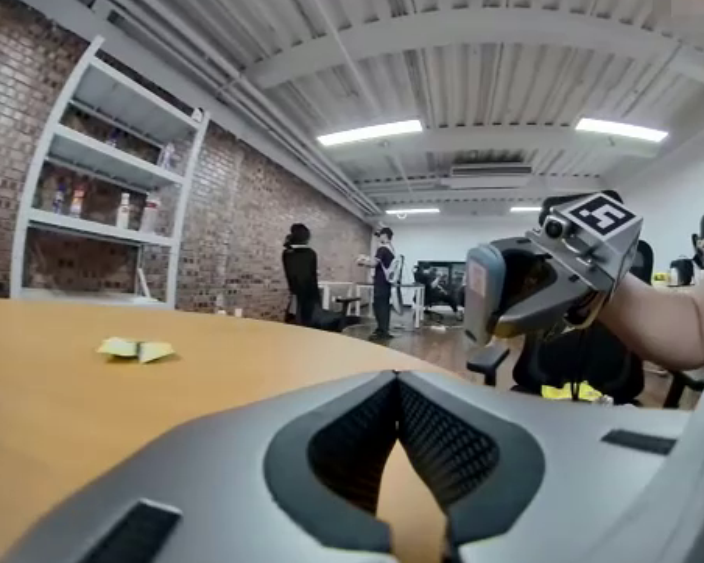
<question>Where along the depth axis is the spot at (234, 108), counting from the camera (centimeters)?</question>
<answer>209.7cm from the camera.</answer>
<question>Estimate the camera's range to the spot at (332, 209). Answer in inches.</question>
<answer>It's roughly 172.1in from the lens.</answer>
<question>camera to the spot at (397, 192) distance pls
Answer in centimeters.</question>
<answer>445.3cm from the camera.</answer>
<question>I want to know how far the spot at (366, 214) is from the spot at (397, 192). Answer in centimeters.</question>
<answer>They're about 99.1cm apart.</answer>
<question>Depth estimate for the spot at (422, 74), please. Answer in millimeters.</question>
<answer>1768mm or so.</answer>
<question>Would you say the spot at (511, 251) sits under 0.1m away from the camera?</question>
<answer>no</answer>
